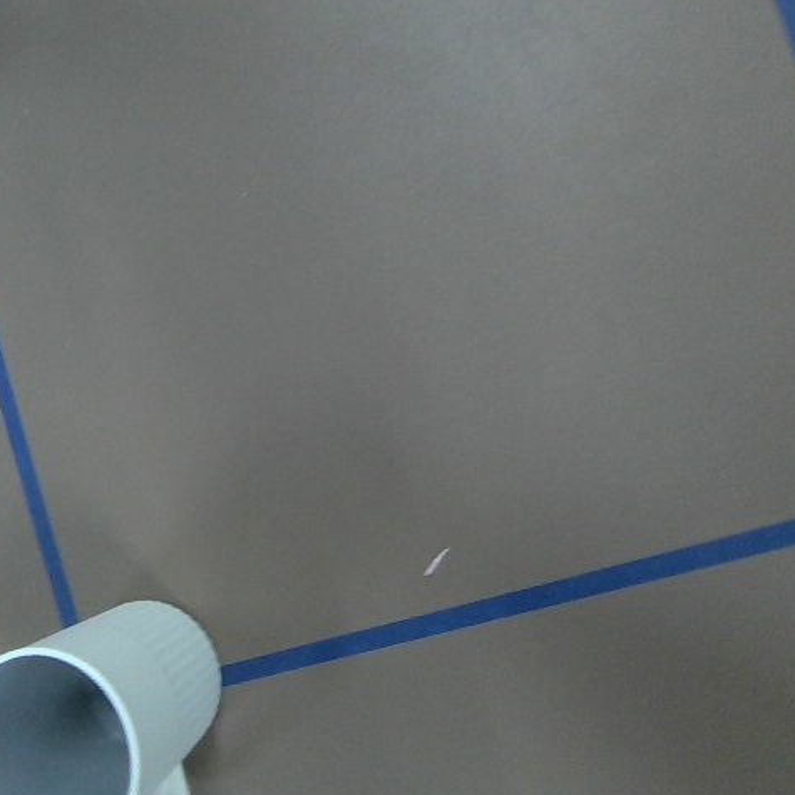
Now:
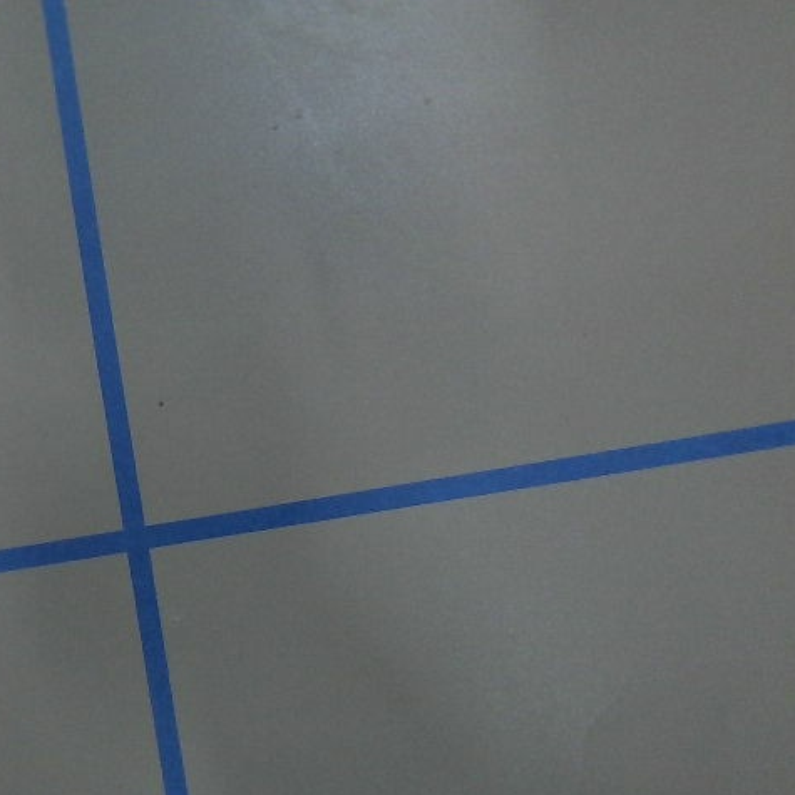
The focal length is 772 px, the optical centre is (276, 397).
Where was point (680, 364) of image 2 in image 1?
out of view
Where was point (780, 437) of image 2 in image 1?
out of view
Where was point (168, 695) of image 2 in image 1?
out of view
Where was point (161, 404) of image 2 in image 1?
out of view
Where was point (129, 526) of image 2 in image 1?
out of view
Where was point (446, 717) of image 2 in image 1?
out of view
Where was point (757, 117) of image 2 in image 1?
out of view
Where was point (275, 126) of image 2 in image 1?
out of view
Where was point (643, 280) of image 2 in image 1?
out of view
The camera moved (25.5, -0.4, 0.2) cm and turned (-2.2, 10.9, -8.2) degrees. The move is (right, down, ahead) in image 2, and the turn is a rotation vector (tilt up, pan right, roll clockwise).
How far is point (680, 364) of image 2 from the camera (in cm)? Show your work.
Same point in image 1: out of view, so can't triangulate
Depth: about 32.5 cm
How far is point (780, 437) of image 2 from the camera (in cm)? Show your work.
Same point in image 1: out of view, so can't triangulate
Depth: about 32.1 cm
